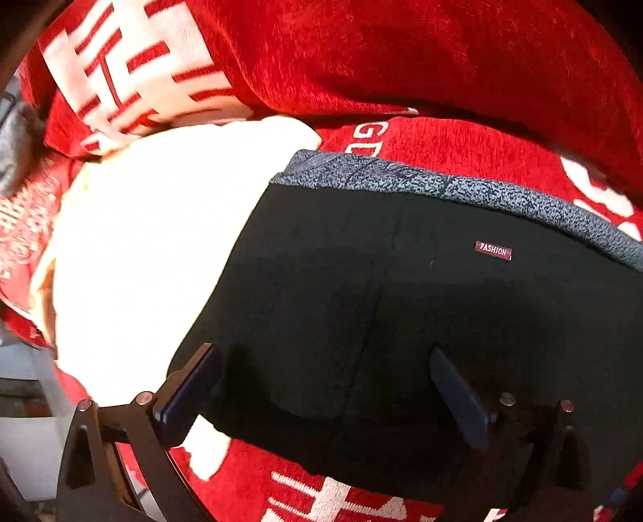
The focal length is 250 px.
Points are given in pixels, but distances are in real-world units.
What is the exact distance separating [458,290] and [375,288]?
0.042 metres

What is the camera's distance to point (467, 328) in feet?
0.328

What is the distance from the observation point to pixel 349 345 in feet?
0.374

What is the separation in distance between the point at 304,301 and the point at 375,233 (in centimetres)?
5.4

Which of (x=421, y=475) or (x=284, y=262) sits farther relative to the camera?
(x=284, y=262)

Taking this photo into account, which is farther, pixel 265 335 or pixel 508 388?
pixel 265 335

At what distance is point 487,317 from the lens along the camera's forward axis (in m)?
0.098

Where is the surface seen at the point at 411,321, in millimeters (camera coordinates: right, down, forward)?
(42, 22, 110)

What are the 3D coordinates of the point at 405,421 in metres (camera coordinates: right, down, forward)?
(0.037, 0.066, 0.093)

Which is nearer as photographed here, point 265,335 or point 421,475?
point 421,475

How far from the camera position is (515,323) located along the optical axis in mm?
91

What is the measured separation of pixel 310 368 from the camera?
0.375 ft

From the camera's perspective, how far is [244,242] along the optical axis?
158 millimetres

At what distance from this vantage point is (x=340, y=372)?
0.360ft

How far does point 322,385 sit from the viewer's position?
0.359ft

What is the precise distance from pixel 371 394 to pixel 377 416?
1.1cm

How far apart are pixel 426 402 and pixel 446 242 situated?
8.1 centimetres

